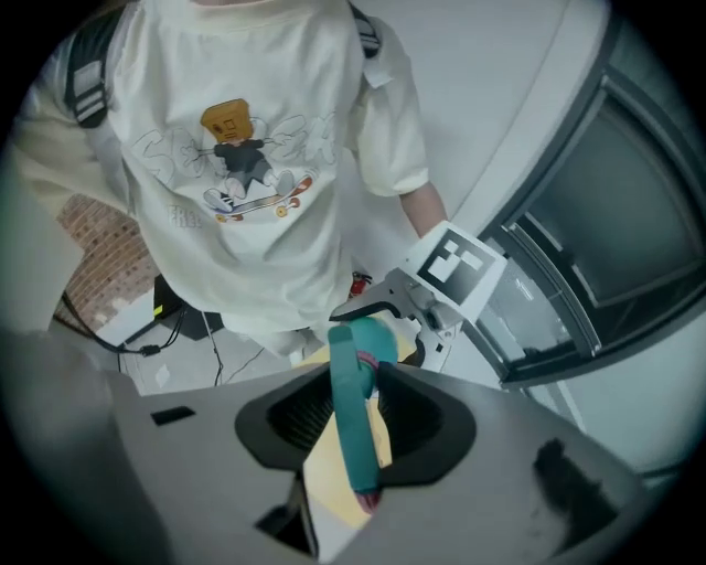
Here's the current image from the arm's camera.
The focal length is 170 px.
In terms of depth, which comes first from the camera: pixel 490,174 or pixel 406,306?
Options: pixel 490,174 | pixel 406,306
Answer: pixel 406,306
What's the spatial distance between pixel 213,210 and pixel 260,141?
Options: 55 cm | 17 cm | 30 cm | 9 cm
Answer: 9 cm
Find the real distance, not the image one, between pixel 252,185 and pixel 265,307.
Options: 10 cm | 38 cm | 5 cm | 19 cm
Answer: 19 cm
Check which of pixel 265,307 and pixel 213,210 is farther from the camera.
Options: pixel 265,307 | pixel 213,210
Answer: pixel 265,307
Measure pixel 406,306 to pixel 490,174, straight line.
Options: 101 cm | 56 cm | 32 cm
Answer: 56 cm
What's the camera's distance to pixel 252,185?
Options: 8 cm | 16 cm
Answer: 16 cm
